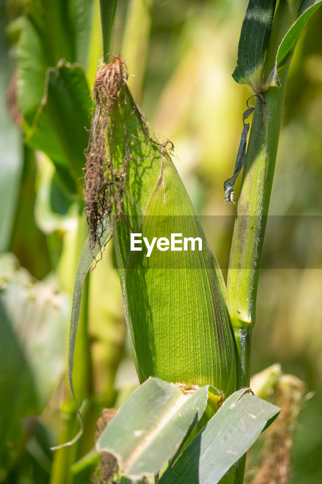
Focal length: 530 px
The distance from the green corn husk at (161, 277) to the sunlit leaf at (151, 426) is 0.096m.
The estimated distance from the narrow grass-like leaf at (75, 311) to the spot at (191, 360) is 0.086m.
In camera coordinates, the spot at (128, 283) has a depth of 0.366m.
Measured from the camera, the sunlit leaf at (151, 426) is 0.319m away.
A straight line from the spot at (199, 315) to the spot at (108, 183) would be 0.108m long.
